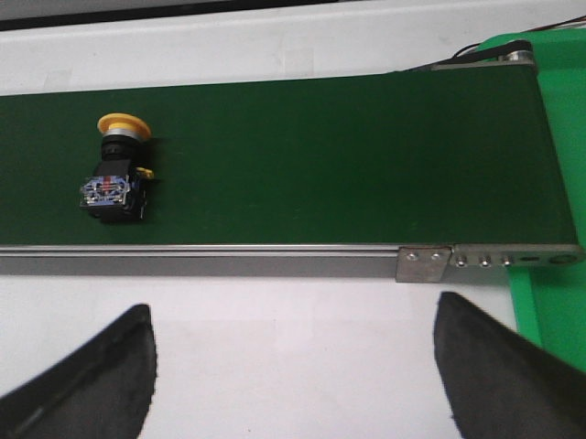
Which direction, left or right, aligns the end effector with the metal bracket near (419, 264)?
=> Right, judging by the image.
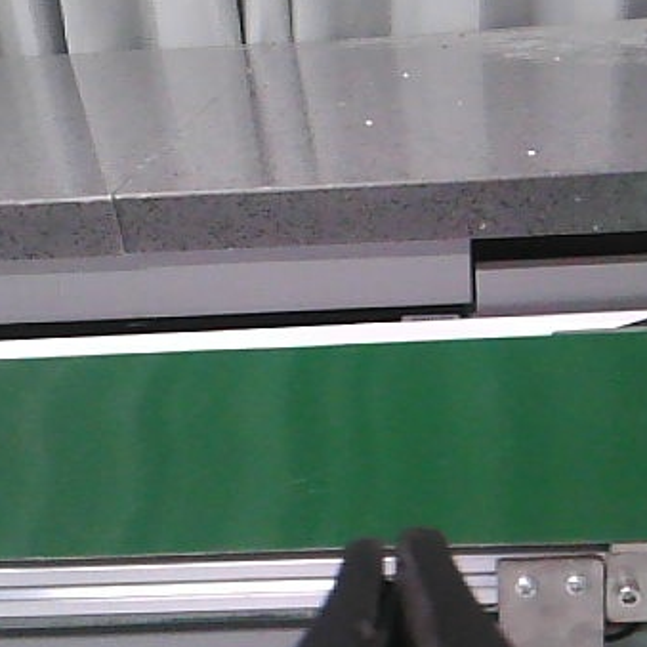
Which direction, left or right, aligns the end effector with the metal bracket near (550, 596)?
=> Right, judging by the image.
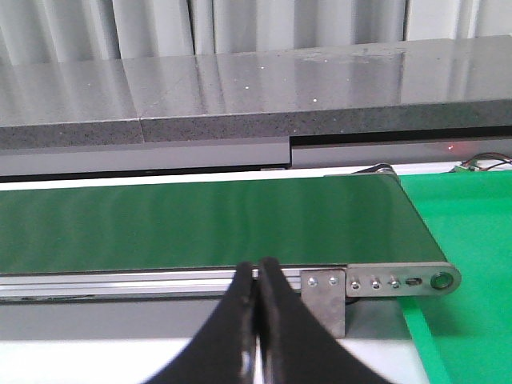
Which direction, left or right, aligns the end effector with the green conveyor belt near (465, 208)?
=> Right, judging by the image.
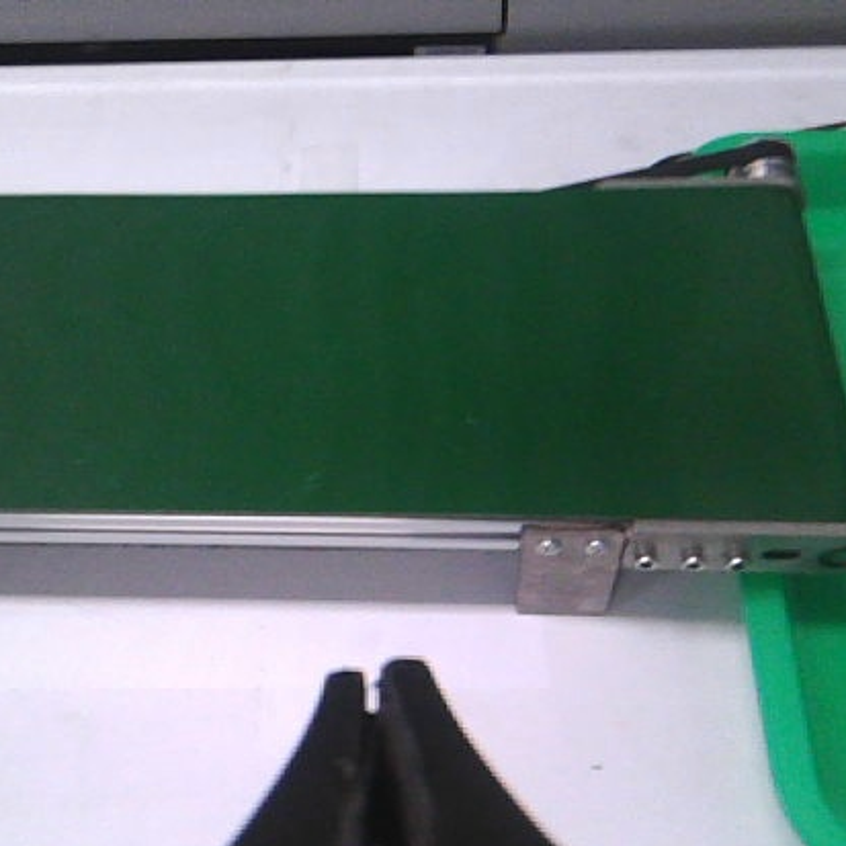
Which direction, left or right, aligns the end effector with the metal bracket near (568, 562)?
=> Right, judging by the image.
